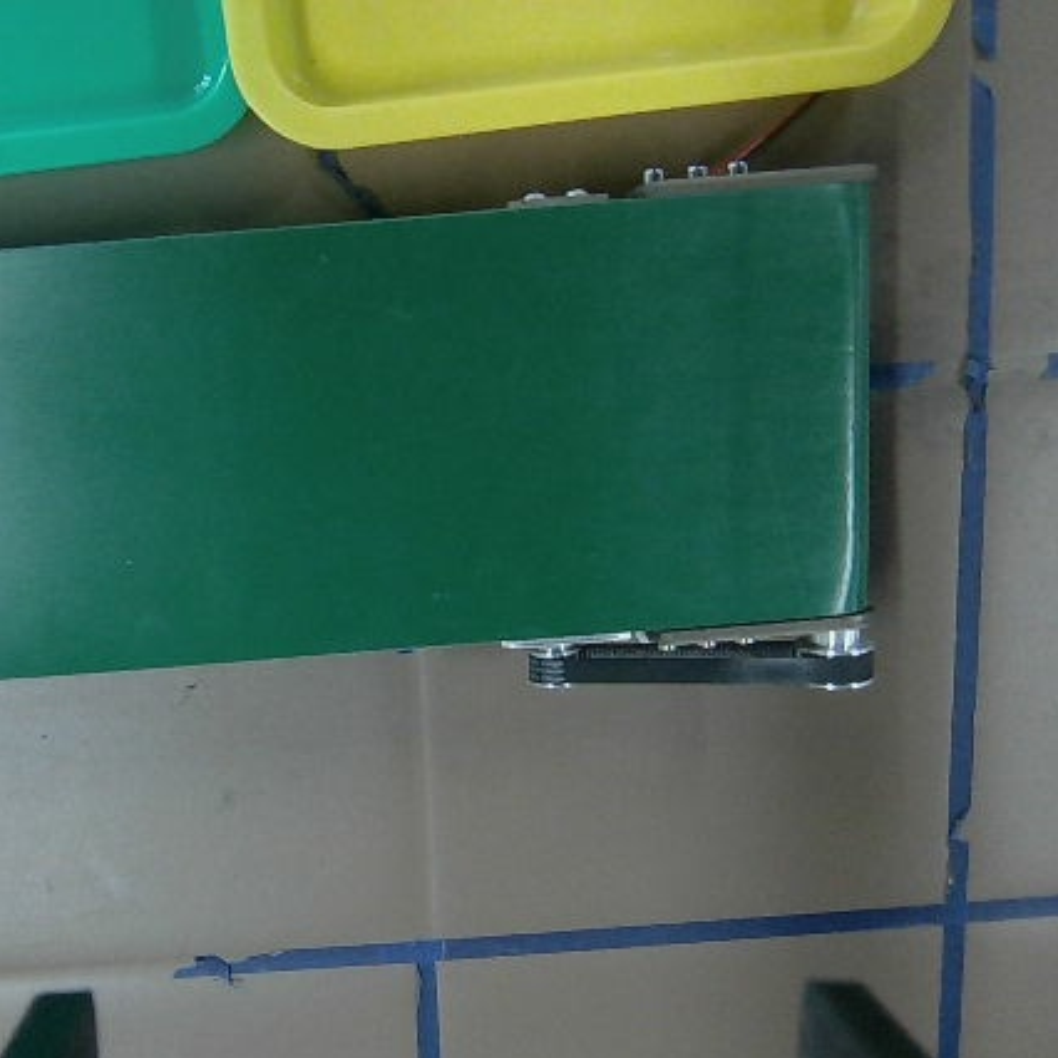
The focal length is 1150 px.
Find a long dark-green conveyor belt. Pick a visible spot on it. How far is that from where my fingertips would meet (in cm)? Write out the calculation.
Where the fingertips would meet: pixel (445, 1020), depth ≈ 16.0 cm
Long dark-green conveyor belt: pixel (542, 423), depth ≈ 39.6 cm
Ahead = object depth − fingertip depth = 39.6 − 16.0 = 23.6 cm
Right of the fingertips ≈ 5.0 cm
Down from the fingertips ≈ -11.7 cm
Distance = √(ahead² + right² + down²) = √(23.6² + 5.0² + (-11.7)²) = 26.8 cm
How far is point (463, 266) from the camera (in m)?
0.386
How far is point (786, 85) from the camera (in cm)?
41.7
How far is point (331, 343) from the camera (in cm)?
39.0
